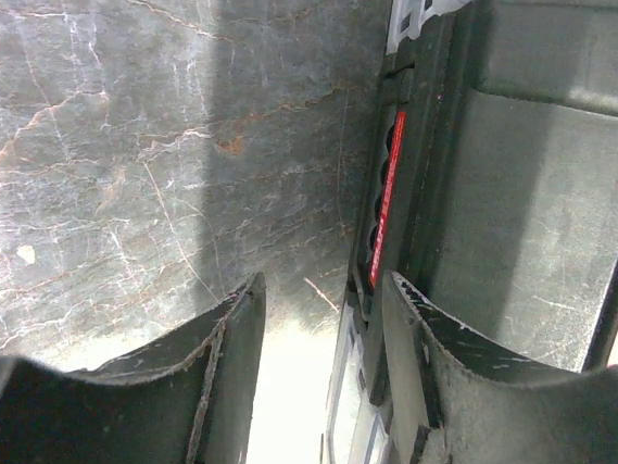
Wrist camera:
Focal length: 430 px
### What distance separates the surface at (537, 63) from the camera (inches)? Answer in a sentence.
The surface at (537, 63) sits 5.4 inches from the camera.

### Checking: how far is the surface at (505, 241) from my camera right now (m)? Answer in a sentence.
The surface at (505, 241) sits 0.152 meters from the camera.

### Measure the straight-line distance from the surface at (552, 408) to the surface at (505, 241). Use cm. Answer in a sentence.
The distance of the surface at (552, 408) from the surface at (505, 241) is about 12.3 centimeters.

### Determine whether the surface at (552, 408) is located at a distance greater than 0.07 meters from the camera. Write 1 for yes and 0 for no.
0

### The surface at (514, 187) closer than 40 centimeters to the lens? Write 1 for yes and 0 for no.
1

